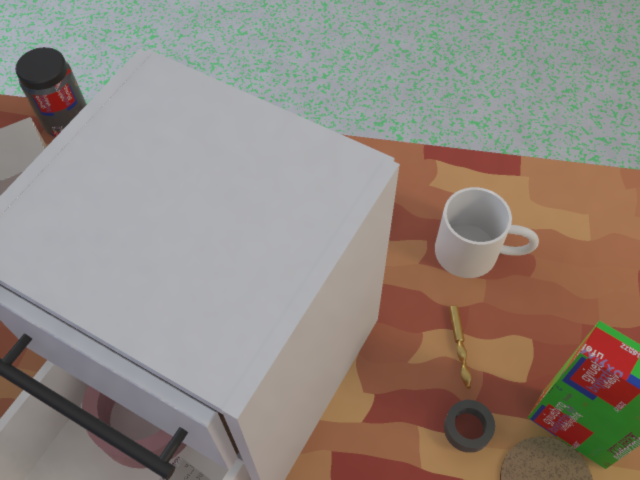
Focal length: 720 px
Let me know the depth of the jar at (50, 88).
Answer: 86.7 cm.
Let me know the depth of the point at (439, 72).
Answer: 217.2 cm.
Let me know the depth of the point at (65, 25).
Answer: 229.0 cm.
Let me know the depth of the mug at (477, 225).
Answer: 86.1 cm.
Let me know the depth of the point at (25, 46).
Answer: 224.6 cm.
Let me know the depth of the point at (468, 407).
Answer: 73.9 cm.
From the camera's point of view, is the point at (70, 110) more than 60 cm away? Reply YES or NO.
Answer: YES.
